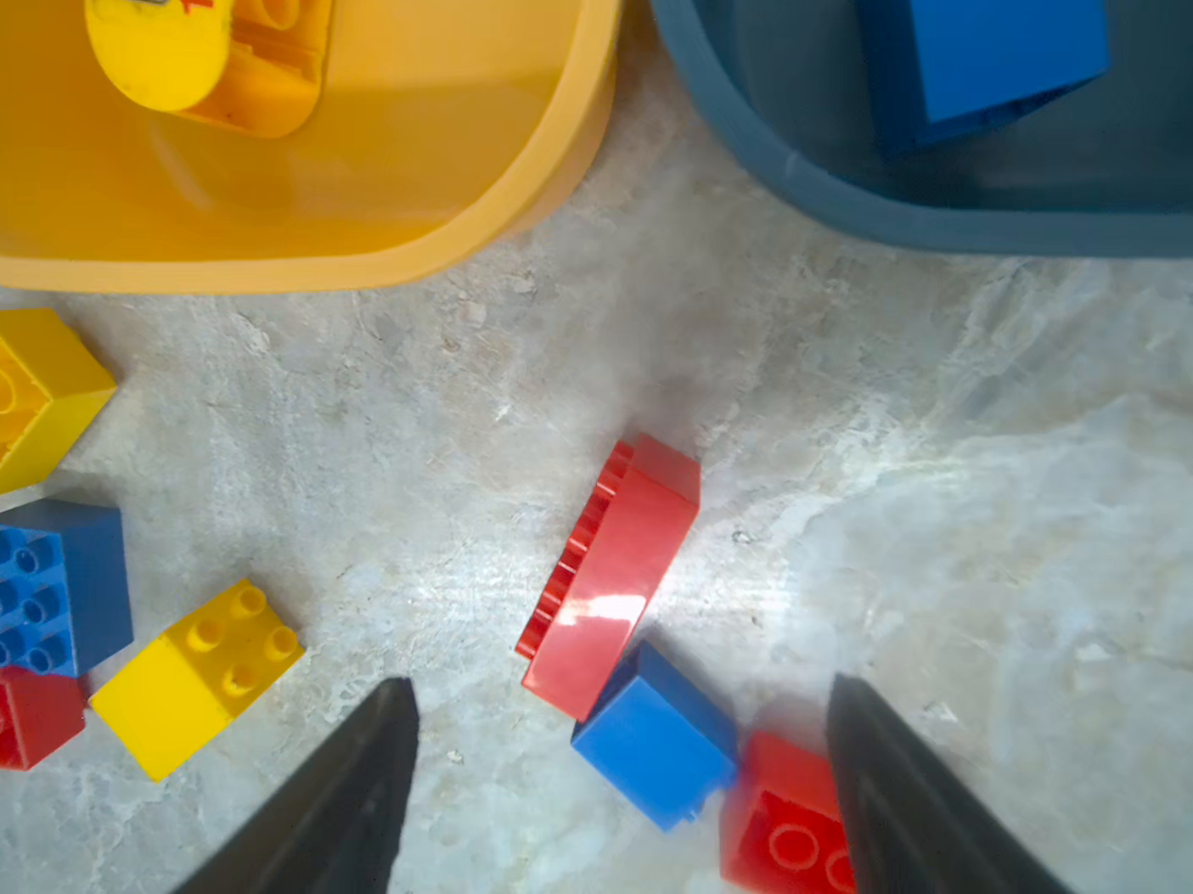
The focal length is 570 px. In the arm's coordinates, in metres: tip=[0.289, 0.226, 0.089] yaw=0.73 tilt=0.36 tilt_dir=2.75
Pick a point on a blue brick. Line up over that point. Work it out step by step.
Blue brick: at (984, 8)
Where the gripper would land: (648, 576)
Error right in the picture ≈ 0.064 m
Error up in the picture ≈ 0.113 m
Picture right, in the arm's axes = (cos(yaw), sin(yaw)) = (cos(0.73), sin(0.73)) = (0.745, 0.667)
Picture up, in the arm's axes = (-sin(yaw), cos(yaw)) = (-0.667, 0.745)
Move = error right × picture right + error up × picture up = 0.064 × (0.745, 0.667) + 0.113 × (-0.667, 0.745) = (-0.028, 0.127) m
Goal = tip + move = (0.289, 0.226) + (-0.028, 0.127) = (0.261, 0.353) m
Distance to move = √((-0.028)² + 0.127²) = 0.130 m
Lined up to begin with (within 0.02 m)? 0.130 ≥ 0.02, so no
